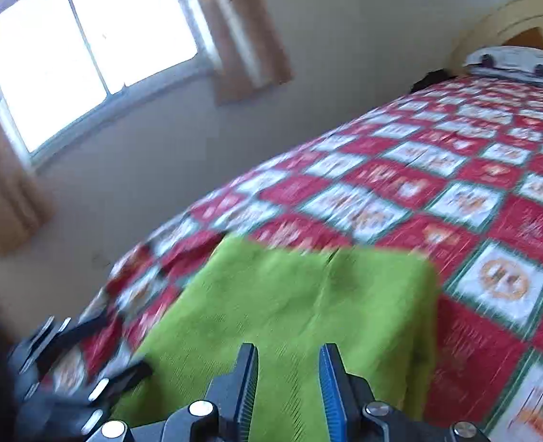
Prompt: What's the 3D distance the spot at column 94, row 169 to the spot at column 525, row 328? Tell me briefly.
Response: Looks like 141.9 cm.

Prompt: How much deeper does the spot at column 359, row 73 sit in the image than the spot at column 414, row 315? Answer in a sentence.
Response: I'd say 143.0 cm.

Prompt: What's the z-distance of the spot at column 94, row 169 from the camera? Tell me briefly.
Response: Roughly 112.9 cm.

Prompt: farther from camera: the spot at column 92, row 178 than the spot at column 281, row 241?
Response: yes

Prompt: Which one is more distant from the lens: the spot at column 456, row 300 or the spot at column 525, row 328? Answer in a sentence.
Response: My answer is the spot at column 456, row 300.

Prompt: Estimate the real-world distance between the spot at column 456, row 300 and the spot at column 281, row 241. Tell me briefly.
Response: Roughly 21.1 cm in a straight line.

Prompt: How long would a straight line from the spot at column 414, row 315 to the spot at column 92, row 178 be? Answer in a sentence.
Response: My estimate is 134.1 cm.

